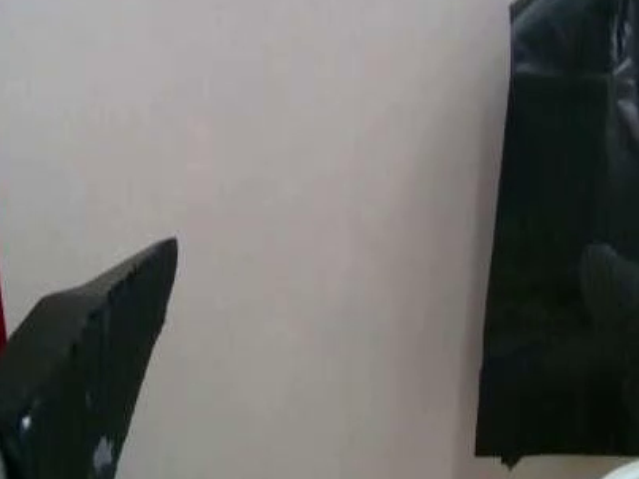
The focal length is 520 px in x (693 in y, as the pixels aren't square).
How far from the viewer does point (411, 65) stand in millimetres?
449

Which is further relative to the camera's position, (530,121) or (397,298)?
(397,298)

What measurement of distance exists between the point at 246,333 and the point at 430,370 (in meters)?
0.18

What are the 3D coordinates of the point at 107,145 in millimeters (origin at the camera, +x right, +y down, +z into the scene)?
(-189, -63, 468)

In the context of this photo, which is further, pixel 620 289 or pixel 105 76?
pixel 105 76

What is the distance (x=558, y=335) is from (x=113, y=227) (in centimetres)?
40.7

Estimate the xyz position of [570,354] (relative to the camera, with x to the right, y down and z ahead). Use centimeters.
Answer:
(22.2, 7.6, 44.3)

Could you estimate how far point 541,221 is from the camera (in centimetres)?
40.7

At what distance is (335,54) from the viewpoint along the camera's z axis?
449 millimetres

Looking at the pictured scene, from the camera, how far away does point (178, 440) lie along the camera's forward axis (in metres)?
0.53

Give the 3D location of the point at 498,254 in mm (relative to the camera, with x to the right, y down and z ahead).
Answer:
(145, 9, 409)

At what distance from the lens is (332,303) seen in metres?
0.49

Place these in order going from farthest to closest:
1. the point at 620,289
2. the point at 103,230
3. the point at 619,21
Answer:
the point at 103,230 > the point at 619,21 > the point at 620,289

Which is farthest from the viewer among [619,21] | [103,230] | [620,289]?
[103,230]

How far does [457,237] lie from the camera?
0.48 m

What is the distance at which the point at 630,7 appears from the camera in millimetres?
383

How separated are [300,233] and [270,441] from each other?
0.17 m

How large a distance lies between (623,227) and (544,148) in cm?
9.2

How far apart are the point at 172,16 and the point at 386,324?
283 millimetres

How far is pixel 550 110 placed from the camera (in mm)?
386

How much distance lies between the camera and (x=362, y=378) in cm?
50.8

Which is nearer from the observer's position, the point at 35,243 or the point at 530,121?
the point at 530,121

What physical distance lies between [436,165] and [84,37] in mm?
318
